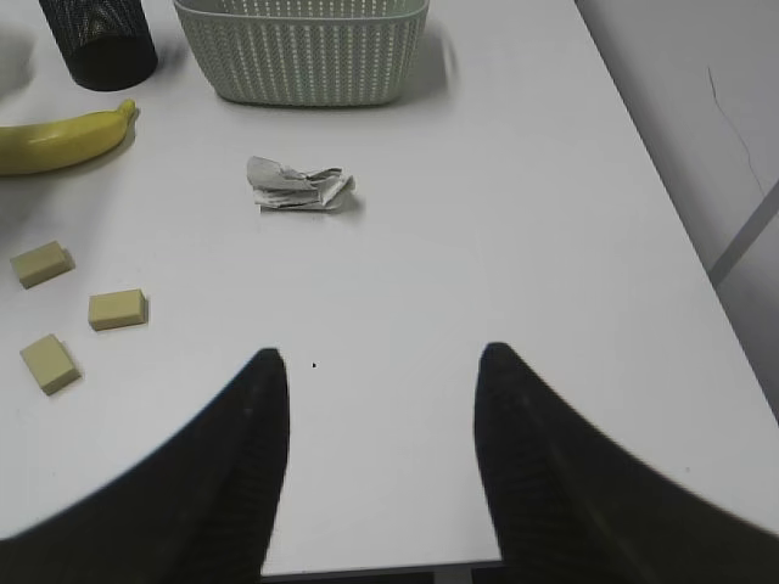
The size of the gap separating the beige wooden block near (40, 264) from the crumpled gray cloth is 13 centimetres.
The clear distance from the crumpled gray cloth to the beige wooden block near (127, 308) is 11 centimetres.
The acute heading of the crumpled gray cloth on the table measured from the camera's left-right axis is 2 deg.
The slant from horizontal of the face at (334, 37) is 88 deg.
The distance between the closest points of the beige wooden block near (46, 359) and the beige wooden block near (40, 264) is 5 centimetres.
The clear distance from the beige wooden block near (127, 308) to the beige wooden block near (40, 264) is 4 centimetres.
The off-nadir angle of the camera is 35 deg.
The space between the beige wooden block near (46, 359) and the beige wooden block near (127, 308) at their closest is 2 centimetres.
